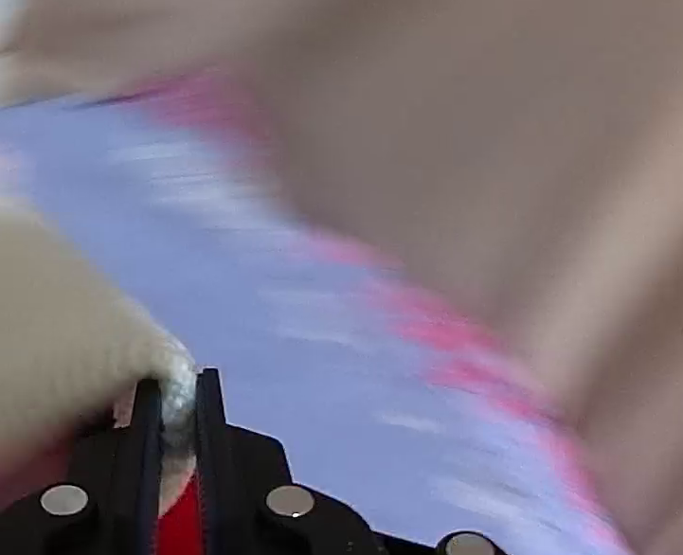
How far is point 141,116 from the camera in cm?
35.6

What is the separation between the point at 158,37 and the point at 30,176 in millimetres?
122

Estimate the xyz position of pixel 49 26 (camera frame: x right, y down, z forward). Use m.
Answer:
(-0.161, -0.146, 0.283)

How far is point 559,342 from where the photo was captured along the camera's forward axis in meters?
0.452

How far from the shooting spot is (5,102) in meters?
0.286

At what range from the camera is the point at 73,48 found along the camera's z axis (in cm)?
30.3

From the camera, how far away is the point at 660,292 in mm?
372

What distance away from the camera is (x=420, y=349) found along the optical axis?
42.2 centimetres

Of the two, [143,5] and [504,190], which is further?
[504,190]

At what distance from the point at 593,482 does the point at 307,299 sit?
357 mm

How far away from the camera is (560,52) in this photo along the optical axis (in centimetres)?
30.1

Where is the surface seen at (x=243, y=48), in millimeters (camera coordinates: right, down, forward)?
(-60, -152, 366)

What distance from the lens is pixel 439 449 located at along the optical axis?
1.242ft

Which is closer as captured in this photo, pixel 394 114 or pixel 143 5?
pixel 143 5

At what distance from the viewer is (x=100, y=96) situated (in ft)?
1.112

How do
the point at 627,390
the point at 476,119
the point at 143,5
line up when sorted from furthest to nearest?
the point at 627,390 → the point at 476,119 → the point at 143,5

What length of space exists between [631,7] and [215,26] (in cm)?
25.4

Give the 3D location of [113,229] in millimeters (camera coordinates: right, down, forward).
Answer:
(-122, -26, 297)

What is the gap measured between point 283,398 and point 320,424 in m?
0.027

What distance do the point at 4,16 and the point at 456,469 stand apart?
40.1cm

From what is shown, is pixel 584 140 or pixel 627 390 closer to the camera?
pixel 584 140

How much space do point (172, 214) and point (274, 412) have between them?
5.09 inches

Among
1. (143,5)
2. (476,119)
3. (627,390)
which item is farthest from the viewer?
(627,390)
